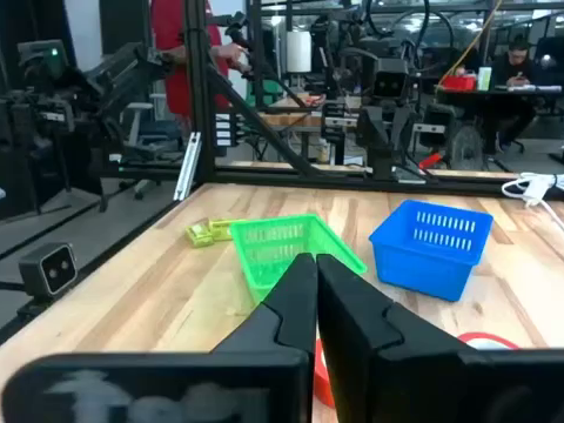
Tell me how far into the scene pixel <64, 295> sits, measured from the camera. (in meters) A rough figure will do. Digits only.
0.42
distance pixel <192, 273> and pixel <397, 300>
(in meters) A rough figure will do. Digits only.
0.24
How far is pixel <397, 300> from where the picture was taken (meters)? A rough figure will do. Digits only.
0.41
